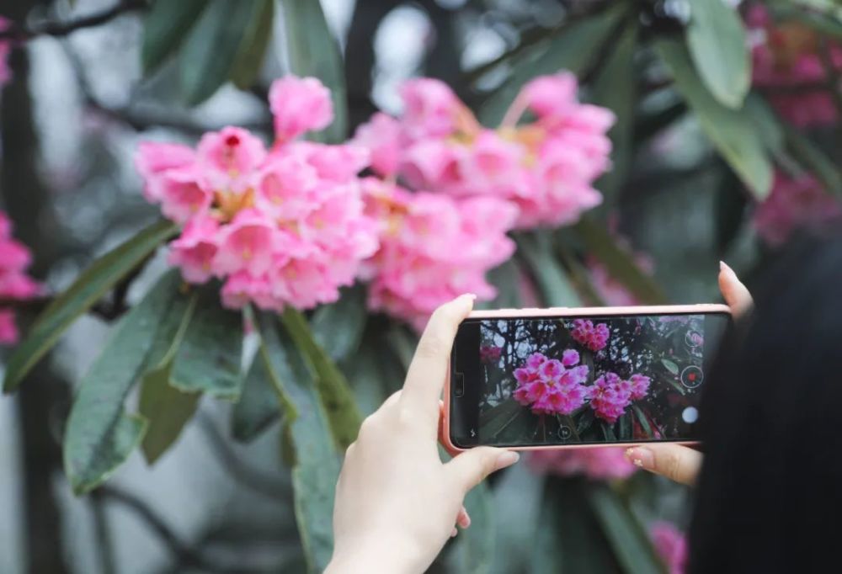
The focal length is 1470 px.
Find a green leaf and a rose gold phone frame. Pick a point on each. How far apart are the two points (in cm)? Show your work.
Green leaf: pixel (303, 442), depth ≈ 85.5 cm
Rose gold phone frame: pixel (575, 314), depth ≈ 71.5 cm
Gap in the image plane ≈ 16.2 cm
Depth gap = 85.5 − 71.5 = 14.0 cm
Straight-line distance = √(gap in the image plane² + depth gap²) = √(16.2² + 14.0²) = 21.4 cm
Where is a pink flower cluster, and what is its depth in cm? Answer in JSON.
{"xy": [498, 153], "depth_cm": 99.7}
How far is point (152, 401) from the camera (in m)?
0.92
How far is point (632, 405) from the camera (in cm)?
72.9
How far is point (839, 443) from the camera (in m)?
0.52
